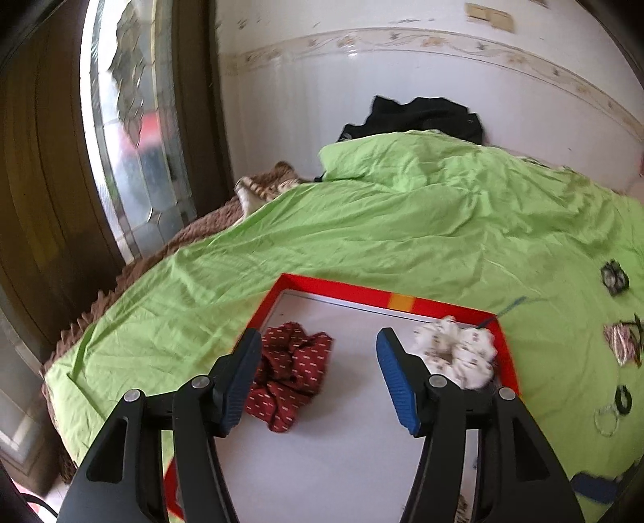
**Question:** Of the two, the white scrunchie @ (457, 352) and the red-rimmed tray @ (342, 288), which one is farther back?
**Answer:** red-rimmed tray

**Question:** what is distance of the maroon dotted scrunchie @ (292, 372) to the camera
In centimeters, please.
**Answer:** 18.1

**Question:** Answer this for the image: the spot at (414, 453) closer to the camera than the spot at (420, 104)? Write 1 for yes and 0 for no.
**Answer:** 1

**Question:** Need depth of the spot at (377, 432) from the camera. In centimeters, please.
**Answer:** 16.1

**Question:** Can you tell me which is farther away, the spot at (158, 86) or the spot at (272, 411)?
**Answer:** spot at (158, 86)

**Question:** Kindly provide the distance between the maroon dotted scrunchie @ (292, 372) and the red-rimmed tray @ (342, 288). In centimeters, please.
**Answer:** 11.8

